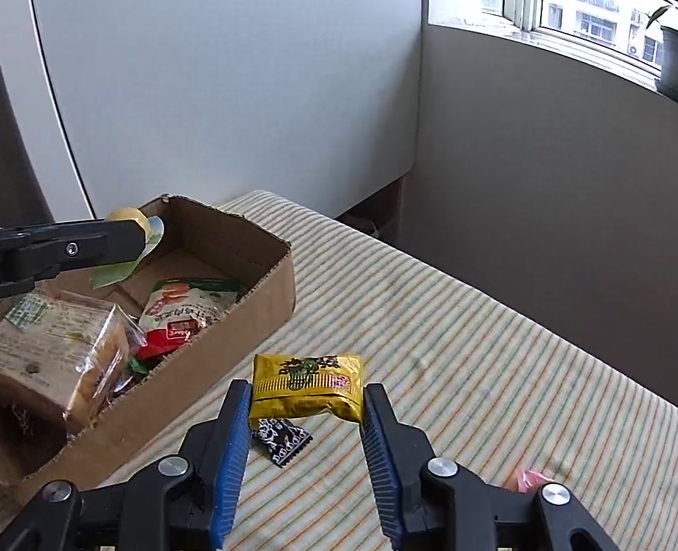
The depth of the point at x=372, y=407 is 10.3 cm.
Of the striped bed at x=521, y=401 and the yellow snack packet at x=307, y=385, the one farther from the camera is the striped bed.
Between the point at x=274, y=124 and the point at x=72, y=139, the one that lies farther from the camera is the point at x=274, y=124.
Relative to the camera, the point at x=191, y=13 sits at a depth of 30.3 cm.
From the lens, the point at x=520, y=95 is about 56.5 cm away.
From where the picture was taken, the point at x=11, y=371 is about 17.2 cm away.
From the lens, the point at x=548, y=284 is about 70.2 cm away.
